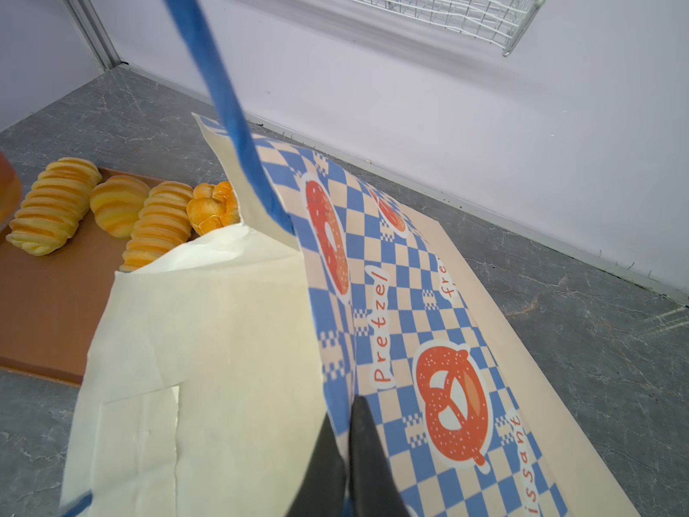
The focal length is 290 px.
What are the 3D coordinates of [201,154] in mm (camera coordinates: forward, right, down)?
(496, -246, -168)

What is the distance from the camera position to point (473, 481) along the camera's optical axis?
0.152 metres

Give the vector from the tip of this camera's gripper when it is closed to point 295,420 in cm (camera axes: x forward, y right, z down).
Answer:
(22.6, -5.2, 11.7)

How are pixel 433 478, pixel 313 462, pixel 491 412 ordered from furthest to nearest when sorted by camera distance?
pixel 491 412, pixel 433 478, pixel 313 462

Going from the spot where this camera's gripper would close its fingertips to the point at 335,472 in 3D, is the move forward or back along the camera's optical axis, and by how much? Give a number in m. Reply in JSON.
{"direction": "back", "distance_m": 0.031}

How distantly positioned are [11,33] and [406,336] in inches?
32.04

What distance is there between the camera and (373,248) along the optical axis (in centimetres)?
17.8

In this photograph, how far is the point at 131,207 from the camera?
15.39 inches

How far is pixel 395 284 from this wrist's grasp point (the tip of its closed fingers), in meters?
0.094

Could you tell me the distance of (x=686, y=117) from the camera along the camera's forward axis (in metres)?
0.314

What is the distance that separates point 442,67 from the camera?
380 mm

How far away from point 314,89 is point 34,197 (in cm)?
41.3

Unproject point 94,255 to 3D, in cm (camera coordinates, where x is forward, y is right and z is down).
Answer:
(38.7, -33.2, -0.4)

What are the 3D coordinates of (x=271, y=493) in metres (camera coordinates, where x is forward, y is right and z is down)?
(0.292, -0.072, 0.215)

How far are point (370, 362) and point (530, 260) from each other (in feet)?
1.338

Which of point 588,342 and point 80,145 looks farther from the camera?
point 80,145

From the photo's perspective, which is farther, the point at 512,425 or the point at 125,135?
the point at 125,135

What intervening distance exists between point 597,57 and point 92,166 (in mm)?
668

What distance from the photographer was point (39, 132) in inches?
19.37

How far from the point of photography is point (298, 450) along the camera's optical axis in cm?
31.0

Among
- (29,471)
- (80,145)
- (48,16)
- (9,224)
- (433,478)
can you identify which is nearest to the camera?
(433,478)

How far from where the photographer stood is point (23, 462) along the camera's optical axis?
28.6 cm

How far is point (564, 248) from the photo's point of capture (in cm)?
47.4

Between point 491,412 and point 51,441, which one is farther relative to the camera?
point 51,441

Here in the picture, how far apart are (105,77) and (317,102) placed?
45.5 centimetres

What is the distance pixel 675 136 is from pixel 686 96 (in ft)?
0.146

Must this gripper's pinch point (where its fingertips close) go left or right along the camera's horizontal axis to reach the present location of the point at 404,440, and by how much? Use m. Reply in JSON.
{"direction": "right", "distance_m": 0.028}
